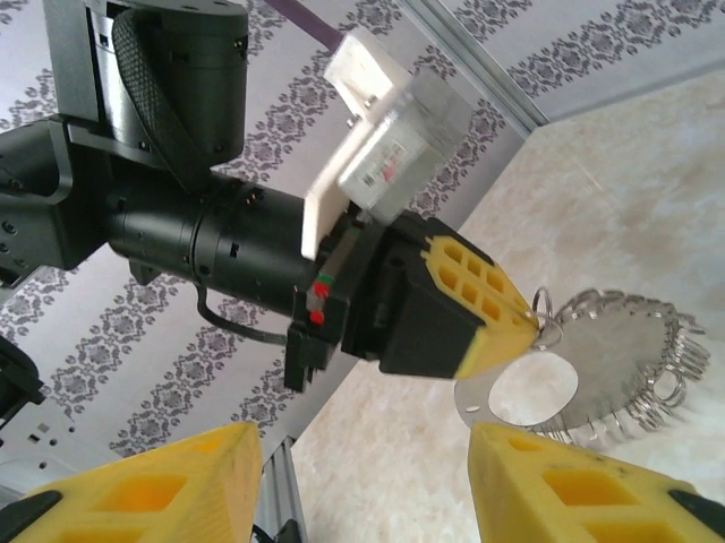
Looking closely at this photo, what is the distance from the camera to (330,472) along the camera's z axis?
1.948 feet

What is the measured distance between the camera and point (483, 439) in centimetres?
8.3

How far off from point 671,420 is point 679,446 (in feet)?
0.061

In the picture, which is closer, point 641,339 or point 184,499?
point 184,499

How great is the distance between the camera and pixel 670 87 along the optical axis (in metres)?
0.535

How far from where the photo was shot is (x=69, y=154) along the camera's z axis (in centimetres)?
18.5

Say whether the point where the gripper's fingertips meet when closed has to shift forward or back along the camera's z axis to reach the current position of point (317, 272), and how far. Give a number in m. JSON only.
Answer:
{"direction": "forward", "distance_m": 0.081}

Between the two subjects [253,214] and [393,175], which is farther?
[253,214]

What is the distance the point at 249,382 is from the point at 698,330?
64.6 cm

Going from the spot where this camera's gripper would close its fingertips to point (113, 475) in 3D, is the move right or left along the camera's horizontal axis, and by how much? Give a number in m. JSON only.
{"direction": "left", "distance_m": 0.039}

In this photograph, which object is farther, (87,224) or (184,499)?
(87,224)

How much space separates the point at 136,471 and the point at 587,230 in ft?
1.673

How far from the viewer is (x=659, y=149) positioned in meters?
0.474

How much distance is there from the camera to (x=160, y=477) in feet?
0.233

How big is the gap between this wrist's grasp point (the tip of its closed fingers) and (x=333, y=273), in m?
0.081

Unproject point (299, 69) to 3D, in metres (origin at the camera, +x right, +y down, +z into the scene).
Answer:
(-0.104, -0.340, 0.728)

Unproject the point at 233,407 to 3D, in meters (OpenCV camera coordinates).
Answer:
(-0.222, 0.228, 0.767)

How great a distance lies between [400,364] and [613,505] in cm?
14.4

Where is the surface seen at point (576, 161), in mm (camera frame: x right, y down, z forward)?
(290, -156, 601)

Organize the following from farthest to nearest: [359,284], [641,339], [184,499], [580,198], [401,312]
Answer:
[580,198] > [641,339] > [401,312] > [359,284] > [184,499]

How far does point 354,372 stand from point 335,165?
2.046 ft

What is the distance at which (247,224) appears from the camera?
19.4 cm

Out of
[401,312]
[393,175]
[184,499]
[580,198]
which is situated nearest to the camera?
[184,499]

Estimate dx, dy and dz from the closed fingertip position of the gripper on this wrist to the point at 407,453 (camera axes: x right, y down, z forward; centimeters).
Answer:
(4.8, 15.9, 39.5)

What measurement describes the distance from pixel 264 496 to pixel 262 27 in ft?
2.459

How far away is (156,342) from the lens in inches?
28.46

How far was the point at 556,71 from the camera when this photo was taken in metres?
0.701
